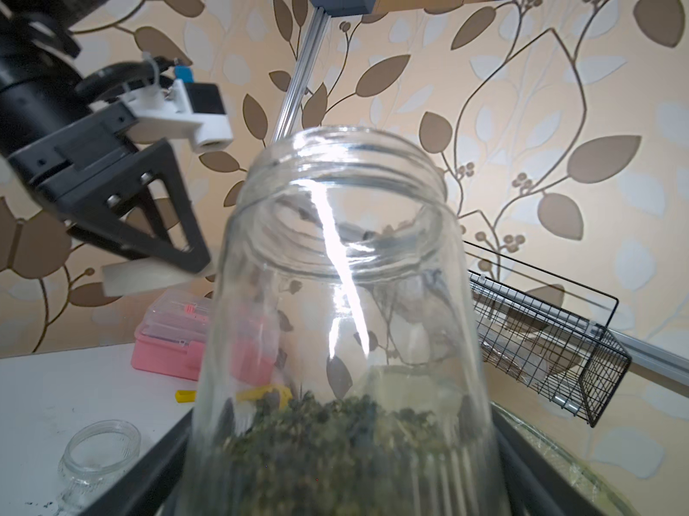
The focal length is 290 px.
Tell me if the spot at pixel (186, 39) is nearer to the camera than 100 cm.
yep
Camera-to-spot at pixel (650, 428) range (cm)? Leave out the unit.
43.1
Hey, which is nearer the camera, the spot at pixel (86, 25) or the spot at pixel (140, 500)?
spot at pixel (140, 500)
